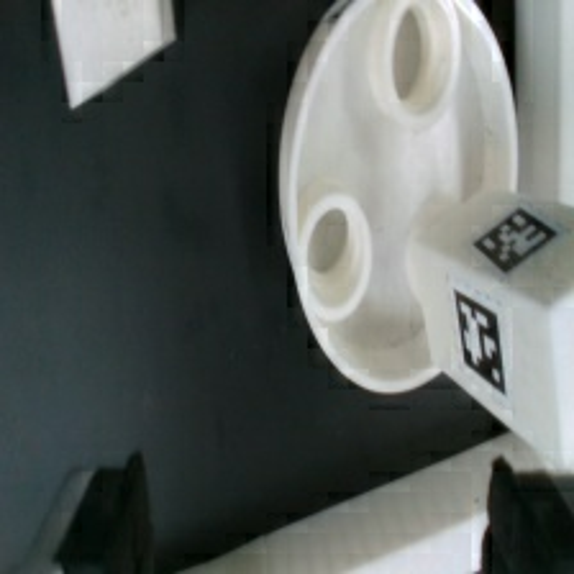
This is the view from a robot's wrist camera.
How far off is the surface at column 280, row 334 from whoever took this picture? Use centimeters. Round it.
21 centimeters
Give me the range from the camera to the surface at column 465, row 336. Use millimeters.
158 millimeters
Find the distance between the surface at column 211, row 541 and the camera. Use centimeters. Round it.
23 centimeters
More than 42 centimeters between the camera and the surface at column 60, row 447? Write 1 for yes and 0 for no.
0
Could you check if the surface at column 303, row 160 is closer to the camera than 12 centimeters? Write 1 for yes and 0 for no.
0
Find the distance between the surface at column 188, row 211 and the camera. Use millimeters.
191 millimeters
